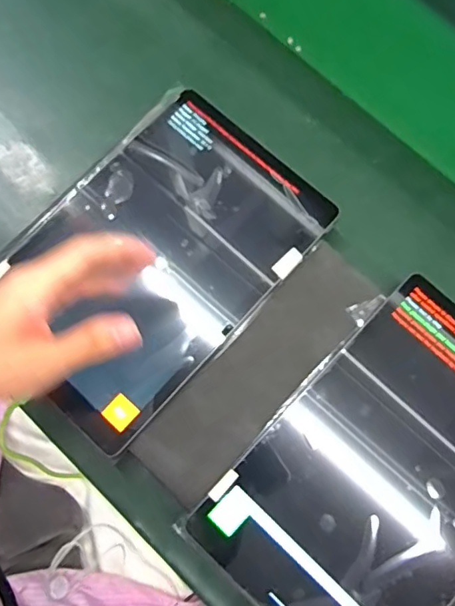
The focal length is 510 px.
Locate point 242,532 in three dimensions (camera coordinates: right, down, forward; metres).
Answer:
(0.011, 0.159, 0.348)

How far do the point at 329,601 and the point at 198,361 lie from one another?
18.5cm

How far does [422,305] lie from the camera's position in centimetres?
38.2

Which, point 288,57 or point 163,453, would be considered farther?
point 288,57

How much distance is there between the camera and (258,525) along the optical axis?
34.9cm

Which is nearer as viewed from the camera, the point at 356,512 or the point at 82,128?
the point at 356,512

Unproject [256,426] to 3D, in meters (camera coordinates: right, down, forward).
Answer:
(0.021, 0.091, 0.373)

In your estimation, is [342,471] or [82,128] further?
[82,128]

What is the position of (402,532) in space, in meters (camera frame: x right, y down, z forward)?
(0.119, 0.157, 0.341)

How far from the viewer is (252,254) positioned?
15.59 inches

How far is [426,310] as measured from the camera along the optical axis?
1.249 feet

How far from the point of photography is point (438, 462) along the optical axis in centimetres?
35.3

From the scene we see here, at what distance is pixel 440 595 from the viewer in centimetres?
33.2

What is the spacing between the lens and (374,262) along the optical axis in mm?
430

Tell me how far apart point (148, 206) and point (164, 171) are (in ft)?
0.104

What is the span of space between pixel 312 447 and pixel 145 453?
12.0 centimetres

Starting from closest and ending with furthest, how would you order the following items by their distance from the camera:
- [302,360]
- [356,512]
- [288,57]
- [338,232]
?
[356,512] → [302,360] → [338,232] → [288,57]

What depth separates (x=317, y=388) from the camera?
369 millimetres

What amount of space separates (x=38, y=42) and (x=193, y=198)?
0.239m

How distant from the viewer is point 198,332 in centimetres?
38.1

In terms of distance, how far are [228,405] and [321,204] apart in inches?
6.76

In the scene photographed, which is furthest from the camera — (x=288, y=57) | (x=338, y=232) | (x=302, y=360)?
(x=288, y=57)

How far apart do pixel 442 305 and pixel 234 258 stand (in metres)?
0.160
